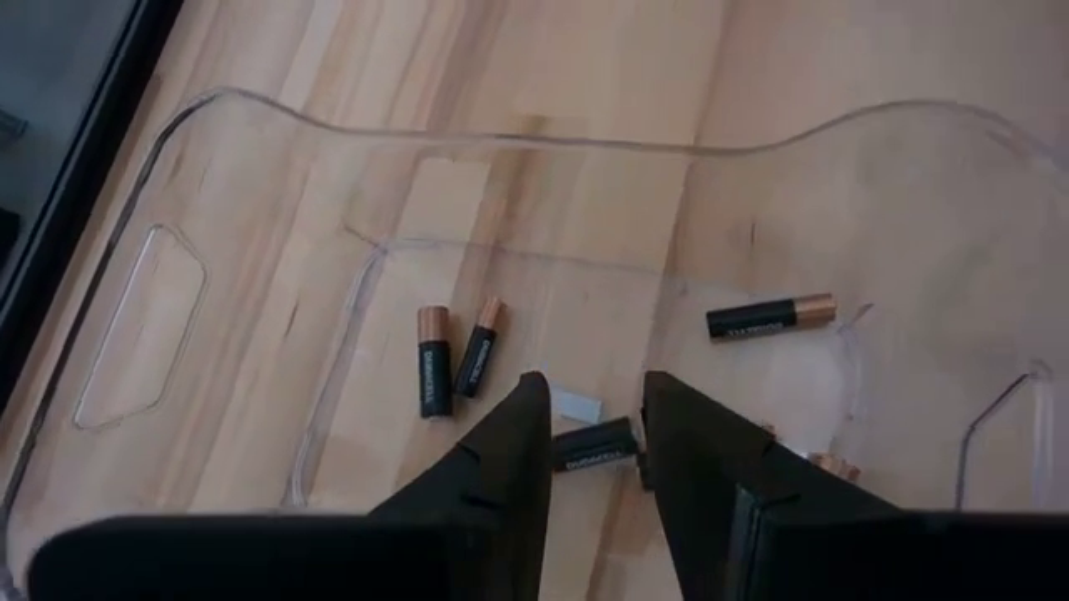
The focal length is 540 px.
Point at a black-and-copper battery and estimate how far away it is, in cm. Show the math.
Position in the image: (807, 311)
Edge pixels: (709, 326), (836, 307)
Apparent size = sqrt((836 - 709)^2 + (326 - 307)^2) = 128 px
True size ≈ 4.3 cm
Depth = focal length * true size / apparent size = 540 * 4.3 / 128 = 18.1 cm
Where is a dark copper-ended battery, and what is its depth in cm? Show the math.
Position in the image: (485, 333)
Edge pixels: (463, 396), (497, 298)
Apparent size = sqrt((497 - 463)^2 + (396 - 298)^2) = 104 px
True size ≈ 4.5 cm
Depth = focal length * true size / apparent size = 540 * 4.5 / 104 = 23.4 cm
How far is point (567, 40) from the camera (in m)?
0.270
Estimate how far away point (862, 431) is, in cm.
18.6
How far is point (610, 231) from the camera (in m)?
0.236
